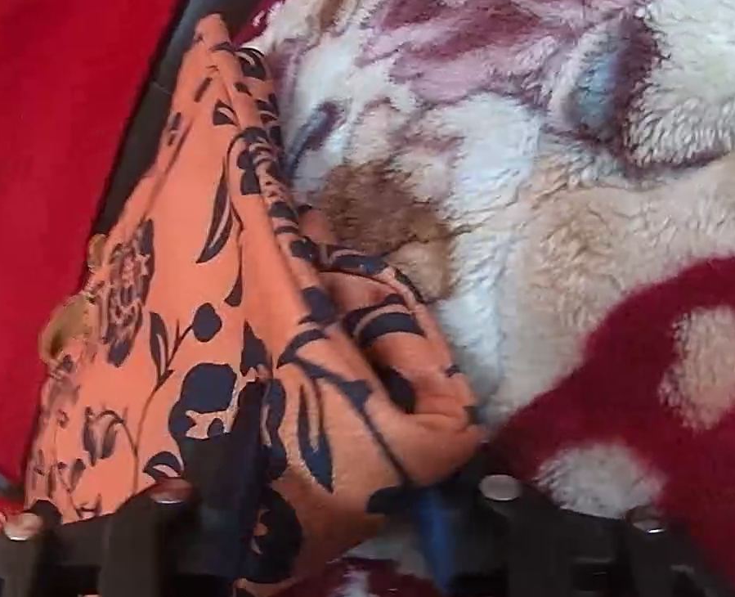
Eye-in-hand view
Relative to the camera, the red cloth at <64, 13> is deeper than point <505, 500> by 29.7 centimeters.
The distance from the camera to point <234, 564> is 7.2 centimeters.
Point <231, 542> lies at a distance from the red cloth at <64, 13> of about 52.2 centimeters.
Of point <86, 101> and point <428, 373>, the camera is closer to point <428, 373>.
Of the two, point <62, 247> and point <488, 562>, the farther is point <62, 247>.
The camera is separated from point <231, 542> by 7.5 centimeters.
A string stretched from point <86, 101> to point <234, 564> would measure 49.4 centimeters.
